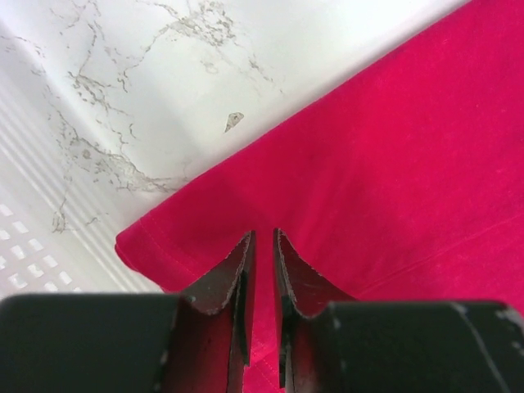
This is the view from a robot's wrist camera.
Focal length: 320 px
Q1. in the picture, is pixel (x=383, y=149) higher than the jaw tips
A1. yes

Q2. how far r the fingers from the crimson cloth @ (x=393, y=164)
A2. 2.8 inches

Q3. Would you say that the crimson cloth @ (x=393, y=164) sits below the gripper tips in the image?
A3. no

